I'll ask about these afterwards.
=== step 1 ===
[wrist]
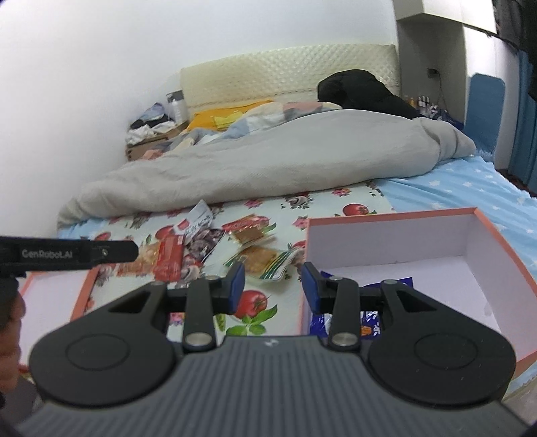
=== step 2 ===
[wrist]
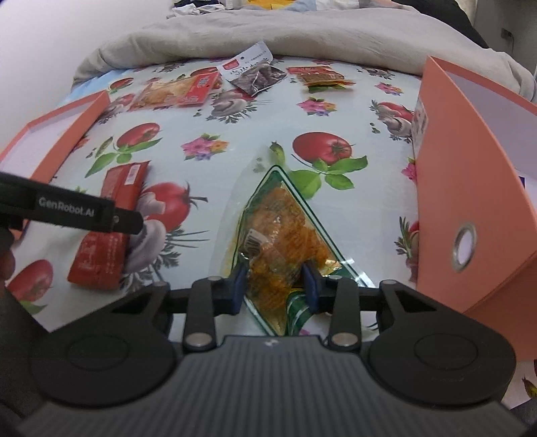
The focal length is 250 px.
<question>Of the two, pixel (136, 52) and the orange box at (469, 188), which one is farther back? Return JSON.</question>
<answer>{"answer": "pixel (136, 52)"}</answer>
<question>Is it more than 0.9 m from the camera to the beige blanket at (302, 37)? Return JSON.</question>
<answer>{"answer": false}</answer>
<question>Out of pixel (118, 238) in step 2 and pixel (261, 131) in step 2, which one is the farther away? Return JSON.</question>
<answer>{"answer": "pixel (261, 131) in step 2"}</answer>
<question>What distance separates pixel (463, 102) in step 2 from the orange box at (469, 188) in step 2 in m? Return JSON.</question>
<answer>{"answer_m": 0.07}</answer>
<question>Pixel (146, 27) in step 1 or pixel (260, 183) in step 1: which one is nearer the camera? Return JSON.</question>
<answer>{"answer": "pixel (260, 183) in step 1"}</answer>
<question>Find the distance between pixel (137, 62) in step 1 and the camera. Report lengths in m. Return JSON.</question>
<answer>{"answer_m": 1.79}</answer>
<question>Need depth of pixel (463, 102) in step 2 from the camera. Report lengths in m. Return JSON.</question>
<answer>{"answer_m": 0.12}</answer>
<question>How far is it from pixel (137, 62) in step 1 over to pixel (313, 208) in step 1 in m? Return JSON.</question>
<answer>{"answer_m": 2.24}</answer>
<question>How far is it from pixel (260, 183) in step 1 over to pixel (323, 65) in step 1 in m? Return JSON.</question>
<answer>{"answer_m": 1.51}</answer>
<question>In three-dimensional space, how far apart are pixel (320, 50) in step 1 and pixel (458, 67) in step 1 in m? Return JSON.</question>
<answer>{"answer_m": 1.12}</answer>
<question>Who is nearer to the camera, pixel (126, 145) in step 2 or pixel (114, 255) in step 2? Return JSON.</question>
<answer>{"answer": "pixel (114, 255) in step 2"}</answer>
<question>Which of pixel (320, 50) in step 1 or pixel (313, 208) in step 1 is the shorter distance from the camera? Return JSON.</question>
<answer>{"answer": "pixel (313, 208) in step 1"}</answer>
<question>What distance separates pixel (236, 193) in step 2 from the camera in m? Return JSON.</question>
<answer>{"answer_m": 0.23}</answer>
